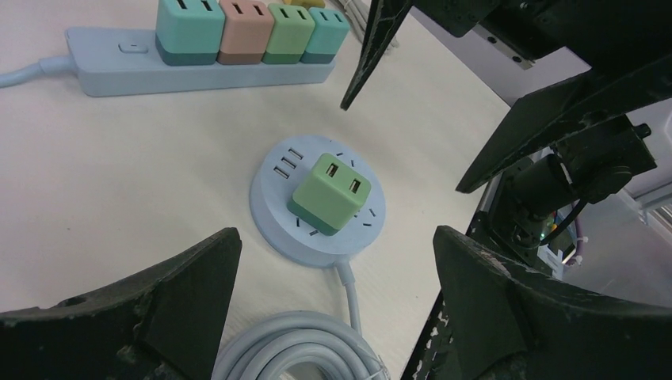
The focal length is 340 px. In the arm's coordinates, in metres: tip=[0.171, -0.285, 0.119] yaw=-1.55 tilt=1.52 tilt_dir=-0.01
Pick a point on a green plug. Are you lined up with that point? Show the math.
Green plug: pixel (330, 195)
Spot straight below the gripper: (267, 306)
Gap right in the image ≈ 0.015 m
Gap up in the image ≈ 0.053 m
Image right, in the arm's axes = (cos(yaw), sin(yaw)) = (cos(-1.55), sin(-1.55)) = (0.021, -1.000)
Image up, in the arm's axes = (-sin(yaw), cos(yaw)) = (1.000, 0.021)
Move = gap right × image right + gap up × image up = 0.015 × (0.021, -1.000) + 0.053 × (1.000, 0.021) = (0.053, -0.014) m
Goal = tip + move = (0.171, -0.285) + (0.053, -0.014) = (0.224, -0.299) m
Distance to move = √(0.053² + (-0.014)²) = 0.055 m
Lined up (within 0.02 m)? 0.055 ≥ 0.02, so no
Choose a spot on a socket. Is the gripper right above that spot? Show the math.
Socket: pixel (311, 248)
Spot straight below the gripper: (267, 306)
Gap right in the image ≈ 0.020 m
Gap up in the image ≈ 0.036 m
Image right, in the arm's axes = (cos(yaw), sin(yaw)) = (cos(-1.55), sin(-1.55)) = (0.021, -1.000)
Image up, in the arm's axes = (-sin(yaw), cos(yaw)) = (1.000, 0.021)
Move = gap right × image right + gap up × image up = 0.020 × (0.021, -1.000) + 0.036 × (1.000, 0.021) = (0.036, -0.019) m
Goal = tip + move = (0.171, -0.285) + (0.036, -0.019) = (0.207, -0.304) m
Distance to move = √(0.036² + (-0.019)²) = 0.041 m
Lined up (within 0.02 m)? 0.041 ≥ 0.02, so no
